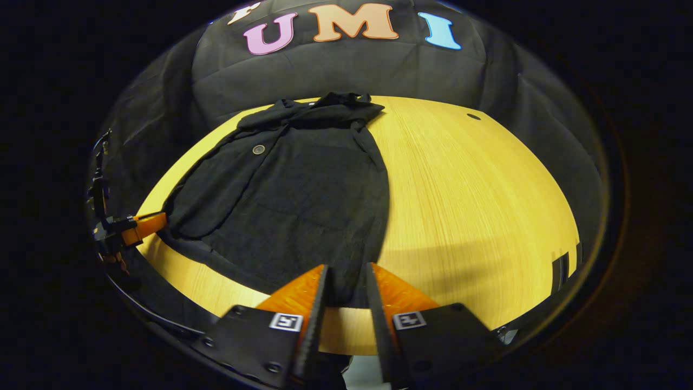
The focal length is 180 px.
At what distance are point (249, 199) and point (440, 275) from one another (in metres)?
0.234

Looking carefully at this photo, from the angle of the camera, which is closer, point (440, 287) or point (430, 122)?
point (440, 287)

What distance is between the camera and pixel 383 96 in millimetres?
593

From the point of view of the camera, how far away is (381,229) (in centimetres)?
16.5

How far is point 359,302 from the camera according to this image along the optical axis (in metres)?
0.124

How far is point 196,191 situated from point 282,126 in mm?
229

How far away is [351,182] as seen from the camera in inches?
8.47

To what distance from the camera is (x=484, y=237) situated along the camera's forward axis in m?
0.149

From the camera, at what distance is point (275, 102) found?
2.195 feet

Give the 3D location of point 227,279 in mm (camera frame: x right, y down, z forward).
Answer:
(-117, 78, 141)

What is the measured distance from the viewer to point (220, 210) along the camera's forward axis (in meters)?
0.192

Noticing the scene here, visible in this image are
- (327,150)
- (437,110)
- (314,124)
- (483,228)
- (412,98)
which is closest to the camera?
(483,228)

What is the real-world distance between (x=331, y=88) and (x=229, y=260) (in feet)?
2.632

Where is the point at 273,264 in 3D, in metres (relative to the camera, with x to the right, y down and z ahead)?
(-0.065, 0.055, 0.151)

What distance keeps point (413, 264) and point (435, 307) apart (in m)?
0.072

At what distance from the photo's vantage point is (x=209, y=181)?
9.01 inches

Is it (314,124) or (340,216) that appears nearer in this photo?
(340,216)

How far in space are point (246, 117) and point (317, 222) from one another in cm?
40.3

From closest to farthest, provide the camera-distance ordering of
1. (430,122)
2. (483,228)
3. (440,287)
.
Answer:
(440,287) < (483,228) < (430,122)

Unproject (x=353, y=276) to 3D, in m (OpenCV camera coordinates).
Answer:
(0.009, 0.059, 0.136)

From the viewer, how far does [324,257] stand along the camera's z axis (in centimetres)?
15.5

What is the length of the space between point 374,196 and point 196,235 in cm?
23.0

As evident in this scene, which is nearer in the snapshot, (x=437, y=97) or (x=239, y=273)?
(x=239, y=273)
